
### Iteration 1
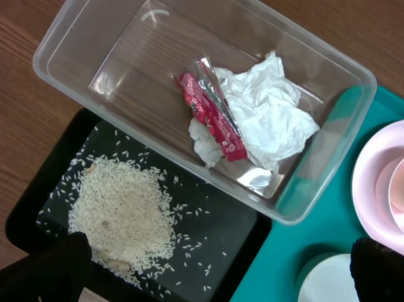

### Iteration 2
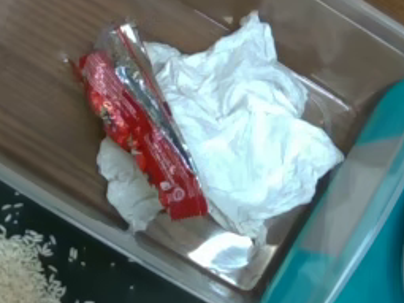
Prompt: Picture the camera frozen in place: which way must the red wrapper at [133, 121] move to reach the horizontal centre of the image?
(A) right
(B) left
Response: (A) right

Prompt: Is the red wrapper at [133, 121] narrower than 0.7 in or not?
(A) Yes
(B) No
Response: (B) No

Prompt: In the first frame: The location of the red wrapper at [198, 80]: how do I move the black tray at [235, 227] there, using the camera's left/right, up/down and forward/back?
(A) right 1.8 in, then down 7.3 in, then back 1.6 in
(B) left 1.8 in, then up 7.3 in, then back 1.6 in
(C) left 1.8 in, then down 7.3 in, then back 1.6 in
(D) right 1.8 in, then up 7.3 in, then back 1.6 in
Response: (B) left 1.8 in, then up 7.3 in, then back 1.6 in

